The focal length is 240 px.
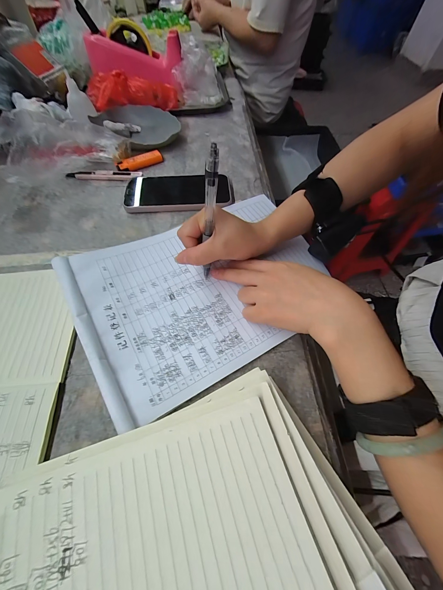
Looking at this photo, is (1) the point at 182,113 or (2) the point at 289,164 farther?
(2) the point at 289,164

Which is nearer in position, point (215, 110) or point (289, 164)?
point (215, 110)

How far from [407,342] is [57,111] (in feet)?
2.149

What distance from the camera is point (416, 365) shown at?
9.09 inches

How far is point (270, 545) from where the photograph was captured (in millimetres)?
143

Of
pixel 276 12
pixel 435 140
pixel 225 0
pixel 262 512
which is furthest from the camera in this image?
pixel 225 0

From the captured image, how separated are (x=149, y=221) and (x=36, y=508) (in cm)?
31.5

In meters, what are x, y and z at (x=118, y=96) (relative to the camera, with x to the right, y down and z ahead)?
(-0.202, -0.389, 0.462)

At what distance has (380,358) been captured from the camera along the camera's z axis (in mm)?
169

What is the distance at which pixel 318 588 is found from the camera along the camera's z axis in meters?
0.131

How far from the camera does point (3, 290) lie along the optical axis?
28.2 cm

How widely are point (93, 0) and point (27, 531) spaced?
863mm

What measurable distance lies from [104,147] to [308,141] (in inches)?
35.02

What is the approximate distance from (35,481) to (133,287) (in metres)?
0.181

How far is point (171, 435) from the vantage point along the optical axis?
6.78 inches

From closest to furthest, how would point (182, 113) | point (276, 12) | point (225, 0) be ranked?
1. point (182, 113)
2. point (276, 12)
3. point (225, 0)

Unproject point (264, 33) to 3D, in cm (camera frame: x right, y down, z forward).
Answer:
(13.5, -82.6, 74.5)

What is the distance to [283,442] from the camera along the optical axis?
17.4 cm

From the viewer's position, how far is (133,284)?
280 millimetres

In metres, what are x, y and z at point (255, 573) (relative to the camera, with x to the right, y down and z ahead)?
(0.019, 0.161, 0.136)

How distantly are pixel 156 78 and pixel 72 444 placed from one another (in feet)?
2.285

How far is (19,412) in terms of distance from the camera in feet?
0.691

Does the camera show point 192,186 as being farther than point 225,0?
No
